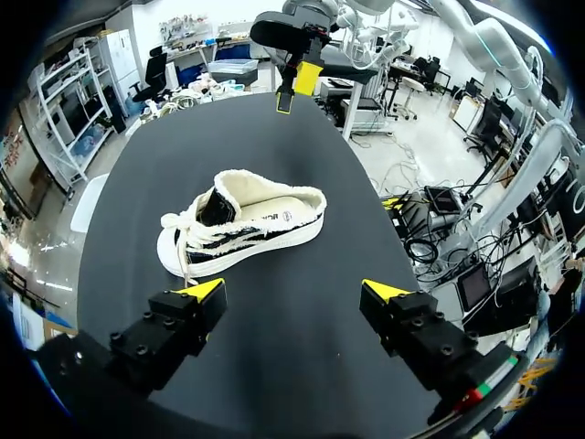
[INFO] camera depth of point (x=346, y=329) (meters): 0.220
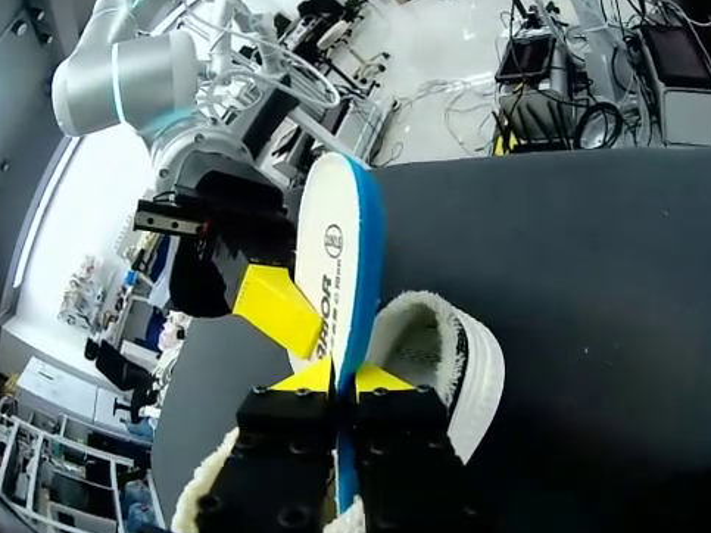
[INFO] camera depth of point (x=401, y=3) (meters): 2.944
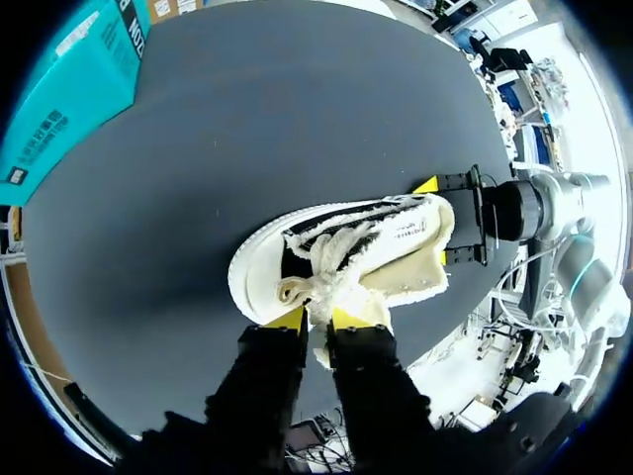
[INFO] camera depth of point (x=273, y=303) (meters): 0.172
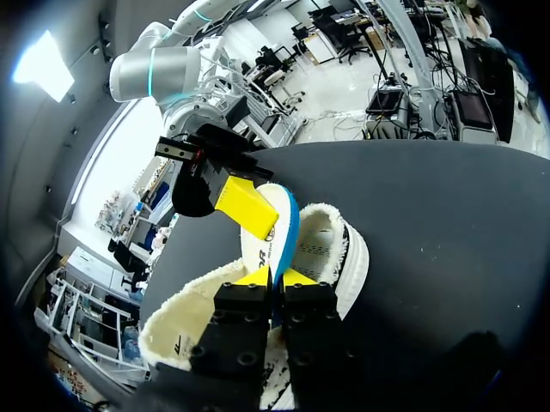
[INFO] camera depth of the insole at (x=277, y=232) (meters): 0.110
